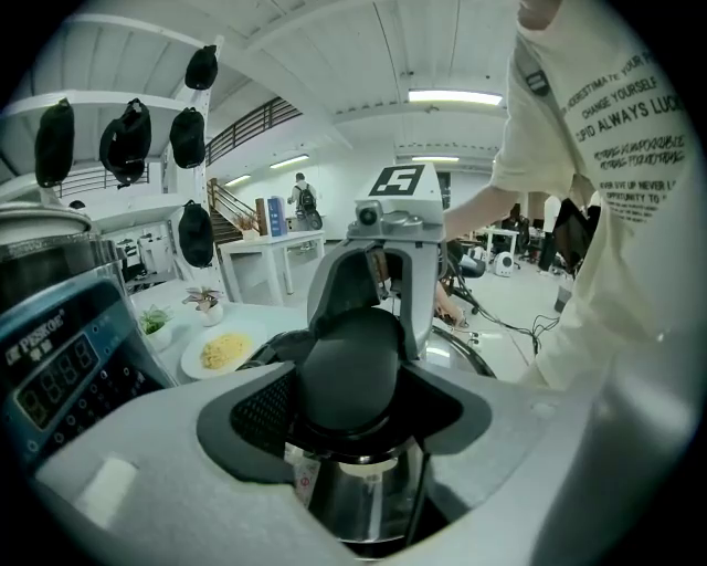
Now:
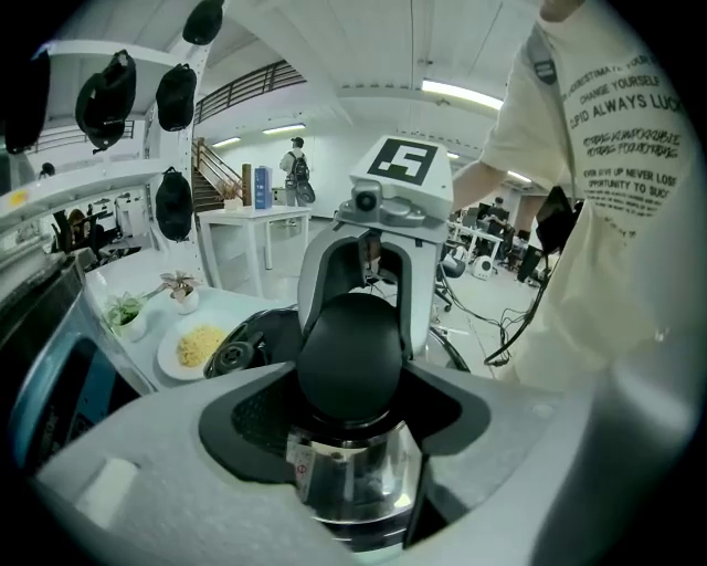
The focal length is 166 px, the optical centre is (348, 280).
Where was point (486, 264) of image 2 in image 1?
[507, 260]
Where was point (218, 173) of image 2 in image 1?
[233, 209]
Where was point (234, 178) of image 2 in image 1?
[249, 212]
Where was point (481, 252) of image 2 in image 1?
[499, 249]
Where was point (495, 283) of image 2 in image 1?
[519, 279]
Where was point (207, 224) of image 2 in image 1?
[228, 255]
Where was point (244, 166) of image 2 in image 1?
[257, 200]
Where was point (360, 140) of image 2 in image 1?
[361, 162]
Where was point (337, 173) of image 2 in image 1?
[345, 195]
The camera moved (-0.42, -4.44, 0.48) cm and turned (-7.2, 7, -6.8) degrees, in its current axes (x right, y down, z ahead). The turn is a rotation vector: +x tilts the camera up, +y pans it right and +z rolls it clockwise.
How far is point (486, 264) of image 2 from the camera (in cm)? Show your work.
Same point in image 1: (507, 260)
Lens distortion: too large to triangulate
Estimated depth: about 250.9 cm
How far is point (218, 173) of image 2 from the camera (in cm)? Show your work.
Same point in image 1: (233, 209)
Lens distortion: too large to triangulate
Estimated depth: about 330.3 cm
